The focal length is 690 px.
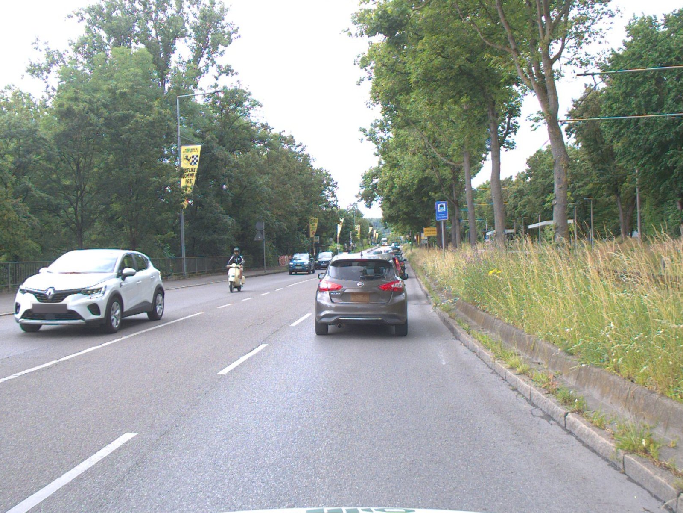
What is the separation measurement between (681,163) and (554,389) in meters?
34.3

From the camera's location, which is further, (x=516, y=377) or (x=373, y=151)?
(x=373, y=151)

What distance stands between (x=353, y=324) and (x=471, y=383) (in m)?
4.59

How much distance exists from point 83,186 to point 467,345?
29.8 meters

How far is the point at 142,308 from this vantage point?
1458cm

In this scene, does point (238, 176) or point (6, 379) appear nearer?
point (6, 379)

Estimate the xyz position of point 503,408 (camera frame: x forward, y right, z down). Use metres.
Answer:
(6.97, 1.62, 1.46)

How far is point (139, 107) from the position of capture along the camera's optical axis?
3773 centimetres

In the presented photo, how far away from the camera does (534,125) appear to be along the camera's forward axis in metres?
14.3

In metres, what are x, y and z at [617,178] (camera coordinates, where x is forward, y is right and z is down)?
(50.48, 20.02, -5.43)

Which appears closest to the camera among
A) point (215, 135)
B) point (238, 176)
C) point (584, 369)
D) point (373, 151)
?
point (584, 369)

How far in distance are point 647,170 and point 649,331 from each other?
124 ft

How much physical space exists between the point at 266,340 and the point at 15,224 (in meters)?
23.6

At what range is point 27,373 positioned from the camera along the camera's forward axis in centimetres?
866

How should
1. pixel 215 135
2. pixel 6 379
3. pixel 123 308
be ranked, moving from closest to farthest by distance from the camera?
1. pixel 6 379
2. pixel 123 308
3. pixel 215 135

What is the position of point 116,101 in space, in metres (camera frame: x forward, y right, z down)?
(37.07, -12.21, -7.98)

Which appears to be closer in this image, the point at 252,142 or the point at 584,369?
the point at 584,369

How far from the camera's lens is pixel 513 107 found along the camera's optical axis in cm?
2319

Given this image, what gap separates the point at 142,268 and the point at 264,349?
4.61 meters

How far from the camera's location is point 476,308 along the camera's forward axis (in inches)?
555

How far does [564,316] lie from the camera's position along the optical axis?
8.39 metres

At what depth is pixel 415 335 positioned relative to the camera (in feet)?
42.6

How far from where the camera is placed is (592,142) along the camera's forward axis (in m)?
51.1
